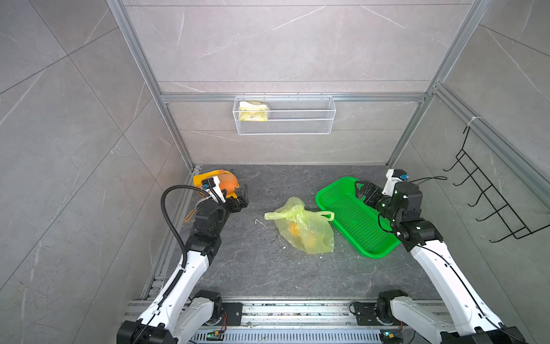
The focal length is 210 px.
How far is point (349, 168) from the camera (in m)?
1.218
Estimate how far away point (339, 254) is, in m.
0.898
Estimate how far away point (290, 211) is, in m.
0.823
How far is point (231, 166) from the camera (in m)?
1.238
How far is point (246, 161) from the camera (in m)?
1.268
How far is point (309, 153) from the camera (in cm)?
120.5
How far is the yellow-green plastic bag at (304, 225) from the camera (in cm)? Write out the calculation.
Physical size ≈ 28.5 cm
Edge pixels: (273, 212), (334, 238)
Size in pixels = √((334 − 273)² + (238 − 212)²) = 66 px
Depth = focal length × physical size ÷ size in pixels = 210 × 28.5 ÷ 66 = 90.7 cm
